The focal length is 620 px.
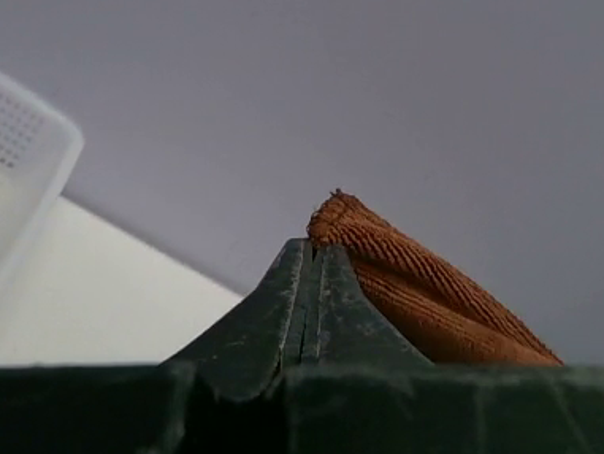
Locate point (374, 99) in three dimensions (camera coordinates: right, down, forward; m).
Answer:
(0.091, -0.158, 0.756)

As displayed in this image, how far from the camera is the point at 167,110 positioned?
2.539 feet

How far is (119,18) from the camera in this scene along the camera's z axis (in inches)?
27.62

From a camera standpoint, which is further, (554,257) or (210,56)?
(554,257)

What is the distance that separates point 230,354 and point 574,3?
0.721 m

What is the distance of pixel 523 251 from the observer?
90.4 cm

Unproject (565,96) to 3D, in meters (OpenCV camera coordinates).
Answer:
(0.328, -0.163, 0.744)

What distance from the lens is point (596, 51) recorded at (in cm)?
70.6

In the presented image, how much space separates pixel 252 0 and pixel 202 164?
232mm

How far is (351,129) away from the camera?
78.4 cm

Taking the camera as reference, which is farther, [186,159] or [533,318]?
[533,318]

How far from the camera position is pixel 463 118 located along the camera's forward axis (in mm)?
769

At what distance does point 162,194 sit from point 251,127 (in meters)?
0.163

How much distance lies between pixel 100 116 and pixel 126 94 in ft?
0.156

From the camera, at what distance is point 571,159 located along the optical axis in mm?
804

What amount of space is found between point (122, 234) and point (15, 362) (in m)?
0.242

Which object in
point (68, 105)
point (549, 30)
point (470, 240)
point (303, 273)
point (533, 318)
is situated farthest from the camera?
point (533, 318)

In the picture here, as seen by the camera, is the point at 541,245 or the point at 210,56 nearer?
the point at 210,56

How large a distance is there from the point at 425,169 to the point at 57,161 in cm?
45.7

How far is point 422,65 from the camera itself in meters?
0.726

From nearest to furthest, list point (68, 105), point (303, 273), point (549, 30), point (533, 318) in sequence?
1. point (303, 273)
2. point (549, 30)
3. point (68, 105)
4. point (533, 318)

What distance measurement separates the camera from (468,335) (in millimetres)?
134

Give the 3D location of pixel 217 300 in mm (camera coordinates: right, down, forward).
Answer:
(-114, 99, 865)
